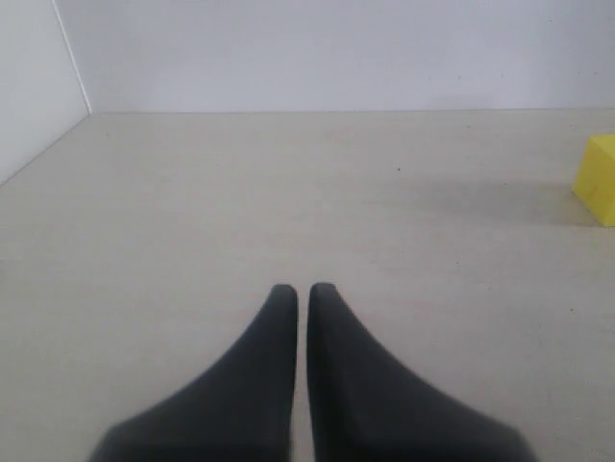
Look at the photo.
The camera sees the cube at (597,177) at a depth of 0.43 m.
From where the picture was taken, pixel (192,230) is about 0.46 m away.
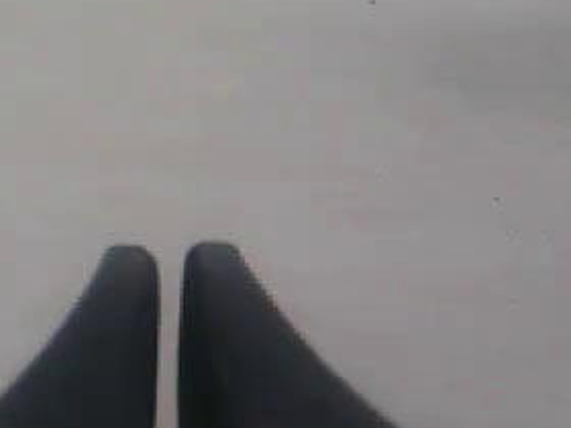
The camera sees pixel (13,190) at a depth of 0.41 m.
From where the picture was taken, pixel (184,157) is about 0.43 m away.
